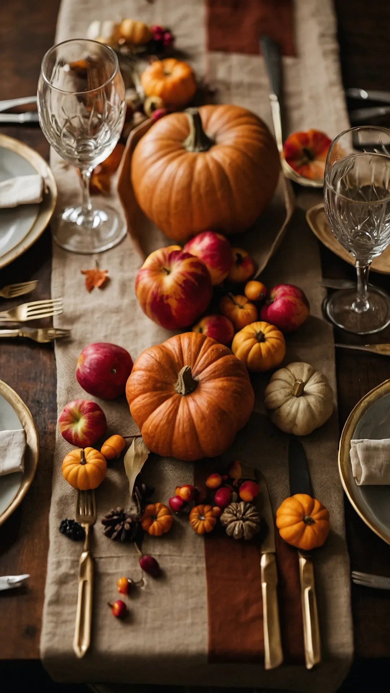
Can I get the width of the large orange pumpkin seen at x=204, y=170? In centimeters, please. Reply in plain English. Approximately 15.9 cm.
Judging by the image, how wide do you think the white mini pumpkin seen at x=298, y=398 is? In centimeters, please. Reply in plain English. Around 6.7 cm, I'd say.
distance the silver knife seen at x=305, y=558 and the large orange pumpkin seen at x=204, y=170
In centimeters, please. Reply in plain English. About 41.7 cm.
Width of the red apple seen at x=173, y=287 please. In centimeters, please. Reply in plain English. About 7.8 cm across.
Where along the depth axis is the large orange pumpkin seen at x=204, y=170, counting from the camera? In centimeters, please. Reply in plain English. The large orange pumpkin seen at x=204, y=170 sits about 106.8 cm away.
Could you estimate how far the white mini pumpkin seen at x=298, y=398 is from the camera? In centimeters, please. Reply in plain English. 95.1 cm.
